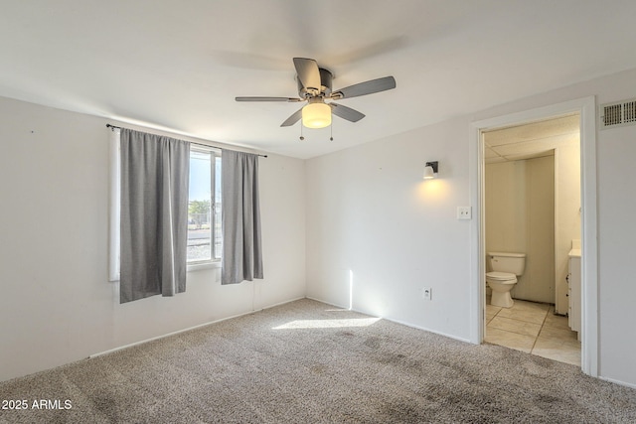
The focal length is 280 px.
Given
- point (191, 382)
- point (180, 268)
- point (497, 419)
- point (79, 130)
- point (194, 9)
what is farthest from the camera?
point (180, 268)

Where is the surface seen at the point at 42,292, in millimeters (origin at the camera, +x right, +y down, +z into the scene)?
(-2358, 688, 2381)

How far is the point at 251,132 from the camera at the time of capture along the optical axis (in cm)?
323

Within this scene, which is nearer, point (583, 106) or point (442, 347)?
point (583, 106)

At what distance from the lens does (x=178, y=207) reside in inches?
124

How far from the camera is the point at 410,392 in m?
2.00

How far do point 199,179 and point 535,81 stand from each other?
3.48 meters

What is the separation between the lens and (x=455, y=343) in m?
2.78

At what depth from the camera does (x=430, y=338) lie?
292cm

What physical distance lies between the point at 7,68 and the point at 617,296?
15.0 feet

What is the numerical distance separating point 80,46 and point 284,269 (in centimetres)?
336

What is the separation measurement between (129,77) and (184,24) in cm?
84

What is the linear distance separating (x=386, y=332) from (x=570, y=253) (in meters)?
2.24

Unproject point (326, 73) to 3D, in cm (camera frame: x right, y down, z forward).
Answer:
(6, -95, 191)

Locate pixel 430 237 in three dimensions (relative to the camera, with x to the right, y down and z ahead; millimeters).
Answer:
(1258, 288, 3105)

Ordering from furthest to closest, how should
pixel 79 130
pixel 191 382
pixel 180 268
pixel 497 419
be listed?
1. pixel 180 268
2. pixel 79 130
3. pixel 191 382
4. pixel 497 419

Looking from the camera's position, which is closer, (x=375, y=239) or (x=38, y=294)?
(x=38, y=294)

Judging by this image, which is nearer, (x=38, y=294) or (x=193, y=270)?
(x=38, y=294)

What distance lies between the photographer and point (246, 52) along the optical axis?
5.64 feet

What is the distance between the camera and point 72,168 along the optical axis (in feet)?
8.36

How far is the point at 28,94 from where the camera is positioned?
223 centimetres

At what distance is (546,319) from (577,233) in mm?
1181

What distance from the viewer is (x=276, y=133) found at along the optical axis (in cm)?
327
